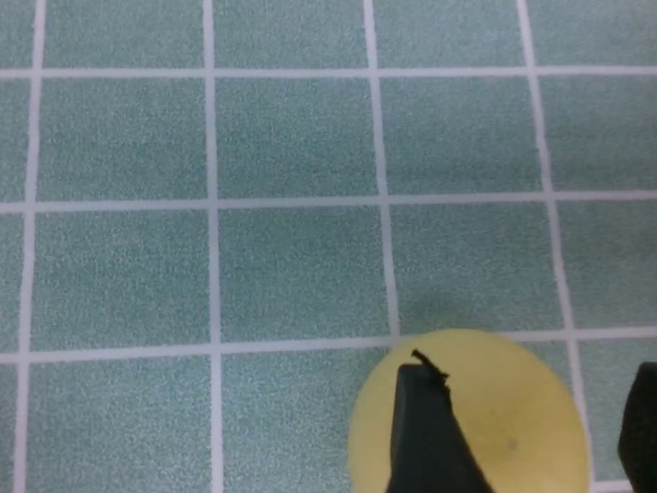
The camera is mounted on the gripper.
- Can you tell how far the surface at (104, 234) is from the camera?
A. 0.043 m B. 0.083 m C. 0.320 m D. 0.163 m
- D.
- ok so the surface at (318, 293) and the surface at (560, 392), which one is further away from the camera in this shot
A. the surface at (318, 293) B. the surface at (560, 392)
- A.
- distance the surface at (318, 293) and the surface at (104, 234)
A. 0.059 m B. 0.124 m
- A.
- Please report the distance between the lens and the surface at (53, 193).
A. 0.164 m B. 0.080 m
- A.
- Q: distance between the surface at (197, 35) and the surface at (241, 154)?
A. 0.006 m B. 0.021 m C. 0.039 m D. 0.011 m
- C.
